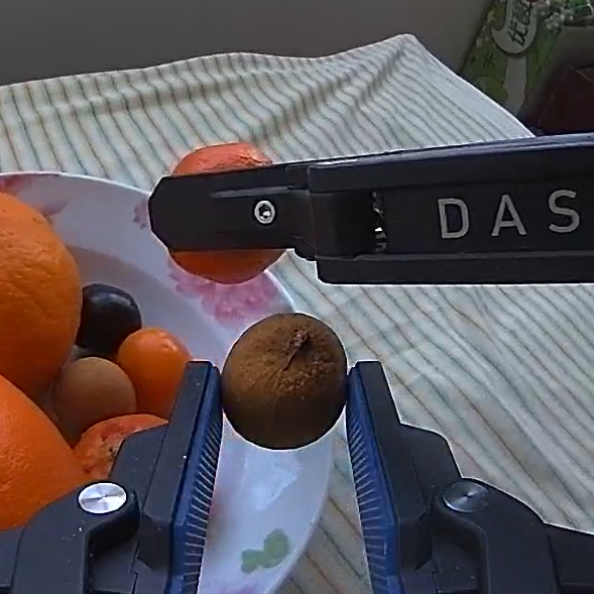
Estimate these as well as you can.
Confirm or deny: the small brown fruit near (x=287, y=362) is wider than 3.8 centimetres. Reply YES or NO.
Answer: NO
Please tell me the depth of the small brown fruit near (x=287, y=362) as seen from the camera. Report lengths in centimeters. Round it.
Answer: Estimated at 11 centimetres.
